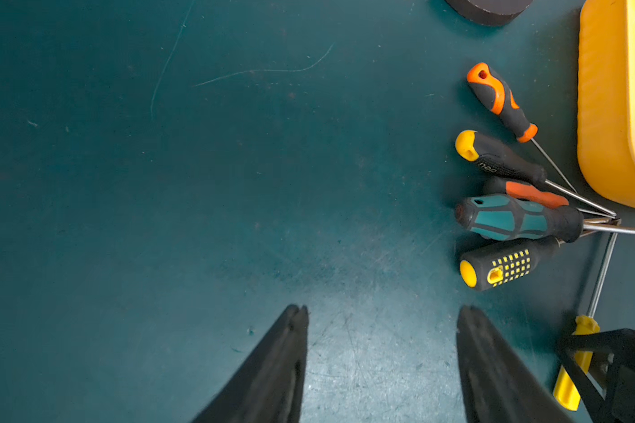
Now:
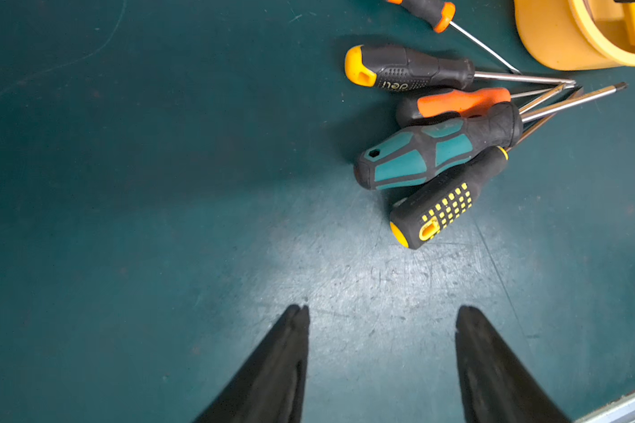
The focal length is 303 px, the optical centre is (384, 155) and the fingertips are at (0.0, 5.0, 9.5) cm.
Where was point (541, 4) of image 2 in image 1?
[602, 144]
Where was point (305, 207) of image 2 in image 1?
[398, 231]
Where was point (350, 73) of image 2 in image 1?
[460, 147]
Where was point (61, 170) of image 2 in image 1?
[249, 136]
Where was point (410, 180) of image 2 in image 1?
[497, 233]
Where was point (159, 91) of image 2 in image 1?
[330, 109]
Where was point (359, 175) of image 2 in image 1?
[461, 215]
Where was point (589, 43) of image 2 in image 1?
out of view
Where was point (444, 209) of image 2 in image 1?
[509, 263]
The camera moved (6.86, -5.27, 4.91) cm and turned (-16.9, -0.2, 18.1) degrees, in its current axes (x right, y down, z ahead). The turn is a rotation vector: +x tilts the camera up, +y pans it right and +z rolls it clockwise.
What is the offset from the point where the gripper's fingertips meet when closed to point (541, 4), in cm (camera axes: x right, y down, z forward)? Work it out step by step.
In image 1: (602, 144)
Lens distortion: small
With the camera's turn undone = (602, 144) rotated by (16.9, 0.2, -18.1) degrees = (594, -24)
Shift in x = 594 - 541 = 53 px
Pixels from centre = 594 - 384 = 210 px
Depth = (focal length * move right - pixels from centre * move ahead) / shift = (303 * 6.86 - 210 * 4.91) / 53 = (2078.58 - 1031.1) / 53 = 1047.48 / 53 = 19.8 cm
Right of the camera: about 10.2 cm
Down from the camera: about -9.3 cm
Offset = (right, down, depth) - fingertips = (10.2, -9.3, 19.8) - (0.0, 5.0, 9.5) = (10.2, -14.3, 10.3) cm
If I closed now, would that point be between the fingertips? no
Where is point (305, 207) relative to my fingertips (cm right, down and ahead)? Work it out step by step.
In image 1: (398, 231)
Lens distortion: small
With the camera's turn undone = (398, 231) rotated by (16.9, 0.2, -18.1) degrees = (407, 134)
Shift in x = 407 - 305 = 102 px
Pixels from centre = 407 - 384 = 23 px
Depth = (focal length * move right - pixels from centre * move ahead) / shift = (303 * 6.86 - 23 * 4.91) / 102 = (2078.58 - 112.93) / 102 = 1965.65 / 102 = 19.3 cm
Right of the camera: about -5.1 cm
Down from the camera: about 3.1 cm
Offset = (right, down, depth) - fingertips = (-5.1, 3.1, 19.3) - (0.0, 5.0, 9.5) = (-5.1, -1.9, 9.8) cm
If I closed now, would that point be between the fingertips? no
